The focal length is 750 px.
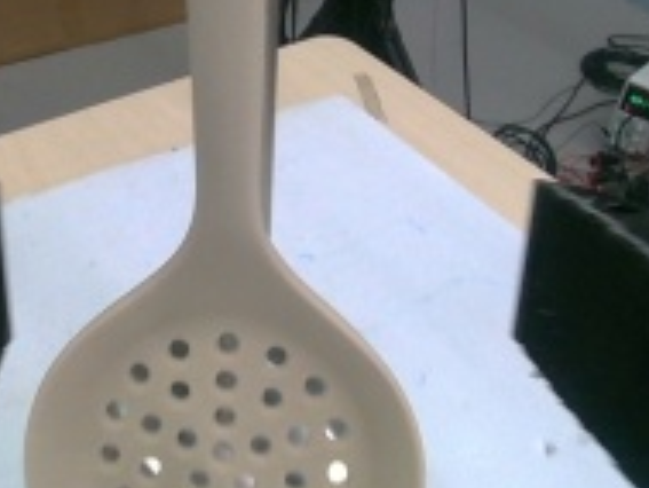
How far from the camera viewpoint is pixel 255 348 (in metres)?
0.184

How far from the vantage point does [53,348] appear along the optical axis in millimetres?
353

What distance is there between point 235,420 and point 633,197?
145.4cm

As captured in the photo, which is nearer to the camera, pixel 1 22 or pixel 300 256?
pixel 300 256

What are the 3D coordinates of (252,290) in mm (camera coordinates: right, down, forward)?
(-17, 11, 177)

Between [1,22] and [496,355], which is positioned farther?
[1,22]

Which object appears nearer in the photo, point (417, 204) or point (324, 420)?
point (324, 420)

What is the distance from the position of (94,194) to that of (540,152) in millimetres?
1312

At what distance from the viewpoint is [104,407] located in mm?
185

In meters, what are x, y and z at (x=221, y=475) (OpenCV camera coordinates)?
(-0.026, 0.058, 0.189)

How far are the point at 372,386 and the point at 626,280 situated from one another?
10.4cm

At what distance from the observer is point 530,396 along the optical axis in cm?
36.3

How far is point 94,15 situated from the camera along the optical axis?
178.3cm

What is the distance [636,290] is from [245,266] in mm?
101

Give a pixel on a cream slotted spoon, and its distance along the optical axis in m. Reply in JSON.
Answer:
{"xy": [224, 451], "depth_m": 0.188}

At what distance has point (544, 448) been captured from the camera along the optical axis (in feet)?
1.128

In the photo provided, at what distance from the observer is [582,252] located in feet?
0.314

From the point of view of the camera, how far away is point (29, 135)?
0.505m
